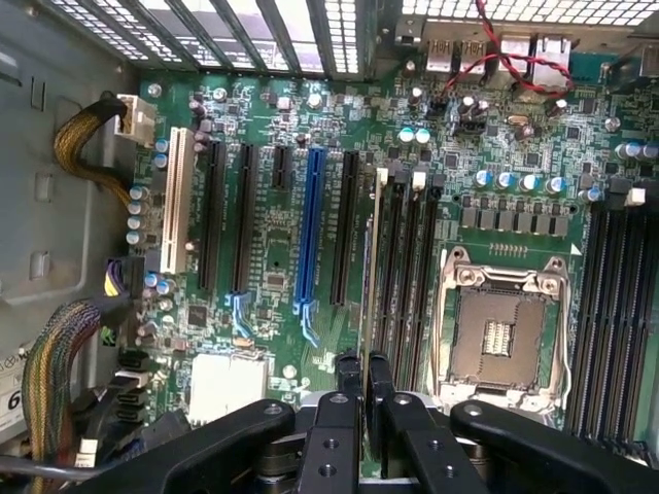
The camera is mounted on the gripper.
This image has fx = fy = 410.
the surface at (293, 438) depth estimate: 3.9 in
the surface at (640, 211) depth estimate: 8.5 in
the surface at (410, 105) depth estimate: 9.3 in
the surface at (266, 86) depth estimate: 9.6 in
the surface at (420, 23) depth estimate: 8.0 in
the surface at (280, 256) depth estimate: 9.8 in
